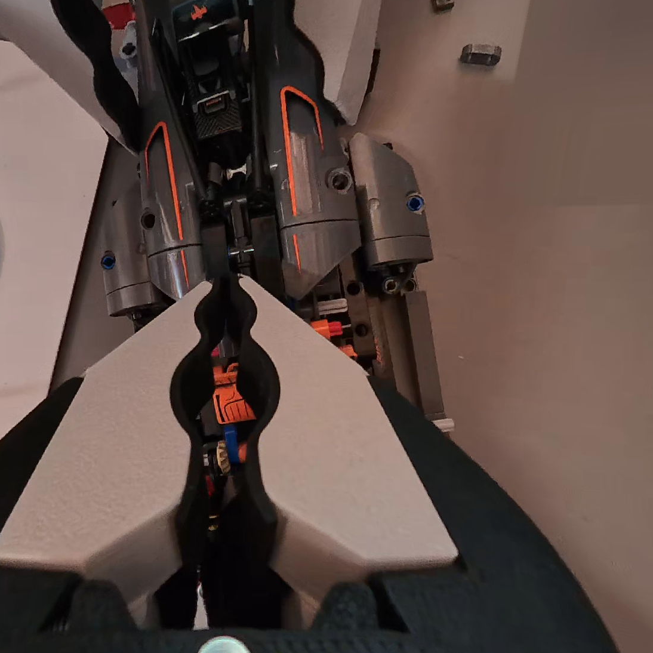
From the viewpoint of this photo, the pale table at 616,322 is 22.2 cm away.
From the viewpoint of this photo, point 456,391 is 21.5 cm away.
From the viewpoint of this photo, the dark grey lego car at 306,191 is 14.5 cm away.
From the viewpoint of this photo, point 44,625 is 5.0 cm away.
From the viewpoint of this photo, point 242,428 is 15.8 cm away.
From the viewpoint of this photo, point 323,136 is 14.9 cm away.
